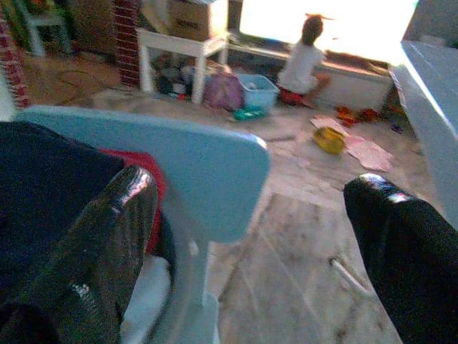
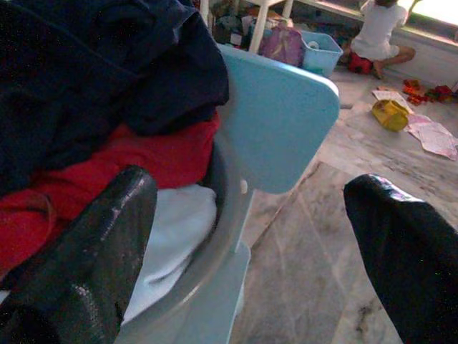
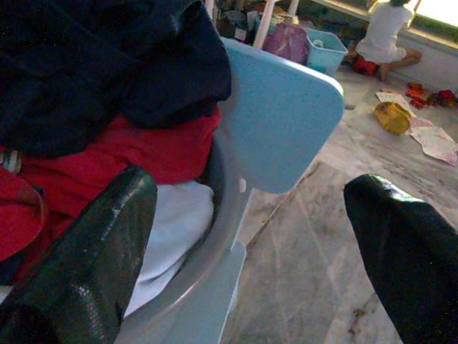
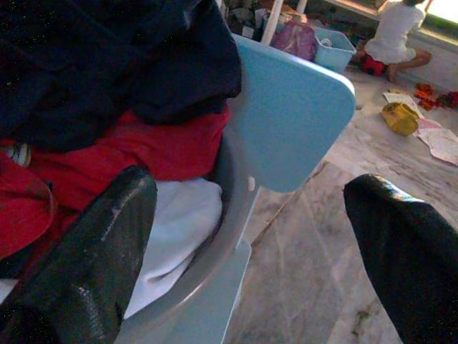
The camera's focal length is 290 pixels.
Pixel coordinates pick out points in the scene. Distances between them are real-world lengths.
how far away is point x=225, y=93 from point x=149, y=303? 0.216 meters
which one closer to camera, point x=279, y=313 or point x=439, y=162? point x=279, y=313
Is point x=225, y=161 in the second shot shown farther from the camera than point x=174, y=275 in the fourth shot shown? yes
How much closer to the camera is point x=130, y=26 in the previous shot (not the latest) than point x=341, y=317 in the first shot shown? 0.616 meters
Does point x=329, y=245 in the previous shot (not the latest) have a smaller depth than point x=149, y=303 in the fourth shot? no
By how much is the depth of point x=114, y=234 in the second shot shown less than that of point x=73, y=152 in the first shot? 0.208 meters
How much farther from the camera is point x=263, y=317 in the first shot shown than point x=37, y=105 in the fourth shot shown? 0.639 meters
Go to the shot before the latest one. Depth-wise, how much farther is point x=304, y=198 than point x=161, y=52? 0.781 meters
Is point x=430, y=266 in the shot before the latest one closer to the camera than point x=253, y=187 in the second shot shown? yes
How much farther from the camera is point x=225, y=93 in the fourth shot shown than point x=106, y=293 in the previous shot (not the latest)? 0.240 meters
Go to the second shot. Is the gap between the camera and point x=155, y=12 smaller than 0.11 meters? no
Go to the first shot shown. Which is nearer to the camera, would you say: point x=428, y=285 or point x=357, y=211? point x=428, y=285
